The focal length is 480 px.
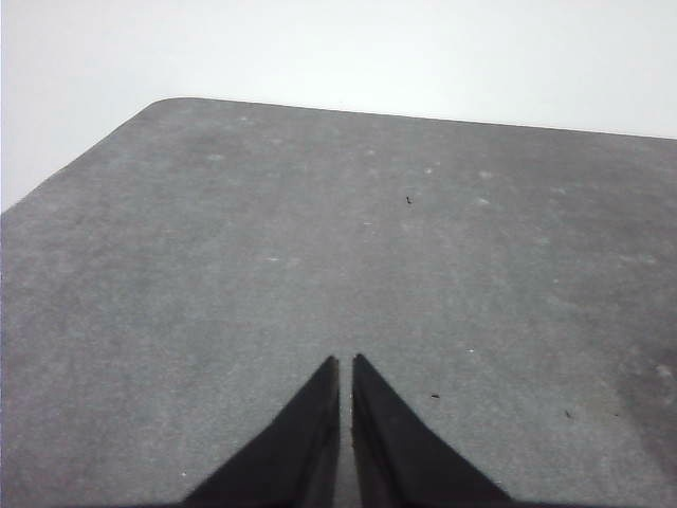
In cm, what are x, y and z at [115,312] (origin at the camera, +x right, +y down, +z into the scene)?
(-14.8, 3.7, 30.9)

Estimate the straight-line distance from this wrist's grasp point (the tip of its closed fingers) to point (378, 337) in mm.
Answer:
186

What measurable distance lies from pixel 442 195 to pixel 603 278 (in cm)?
17.1

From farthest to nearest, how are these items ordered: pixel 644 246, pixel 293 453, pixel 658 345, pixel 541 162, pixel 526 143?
pixel 526 143 → pixel 541 162 → pixel 644 246 → pixel 658 345 → pixel 293 453

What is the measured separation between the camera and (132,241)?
1.241 ft

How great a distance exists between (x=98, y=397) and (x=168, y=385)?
0.113ft

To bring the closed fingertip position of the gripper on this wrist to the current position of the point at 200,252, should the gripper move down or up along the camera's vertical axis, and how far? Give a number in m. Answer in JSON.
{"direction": "up", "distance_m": 0.031}

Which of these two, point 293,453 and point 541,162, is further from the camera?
point 541,162

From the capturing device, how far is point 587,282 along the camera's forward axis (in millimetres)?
376

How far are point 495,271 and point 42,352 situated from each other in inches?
12.31

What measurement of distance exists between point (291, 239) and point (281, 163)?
16.0 centimetres

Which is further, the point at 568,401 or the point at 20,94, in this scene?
the point at 20,94

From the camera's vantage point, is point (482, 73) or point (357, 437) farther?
point (482, 73)

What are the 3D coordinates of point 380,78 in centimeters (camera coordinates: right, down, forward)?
(4.7, -24.7, 67.6)

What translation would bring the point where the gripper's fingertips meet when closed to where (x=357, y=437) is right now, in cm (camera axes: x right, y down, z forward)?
(0.1, 1.3, -1.2)

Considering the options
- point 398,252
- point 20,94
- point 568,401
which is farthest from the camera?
point 20,94

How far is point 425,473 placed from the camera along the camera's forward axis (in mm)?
73

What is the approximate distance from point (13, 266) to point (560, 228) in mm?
449

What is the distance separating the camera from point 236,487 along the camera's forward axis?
0.230 ft

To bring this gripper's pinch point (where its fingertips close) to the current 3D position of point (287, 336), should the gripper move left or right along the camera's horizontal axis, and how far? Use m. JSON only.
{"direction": "left", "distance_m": 0.038}

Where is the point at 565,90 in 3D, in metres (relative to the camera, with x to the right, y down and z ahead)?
(0.308, -0.231, 0.679)

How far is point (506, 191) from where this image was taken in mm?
510

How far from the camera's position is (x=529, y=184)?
52.7cm

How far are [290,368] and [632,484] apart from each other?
183 millimetres

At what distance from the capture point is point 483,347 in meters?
0.31

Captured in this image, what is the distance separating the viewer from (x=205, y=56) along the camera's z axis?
0.67 m

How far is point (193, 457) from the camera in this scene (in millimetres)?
228
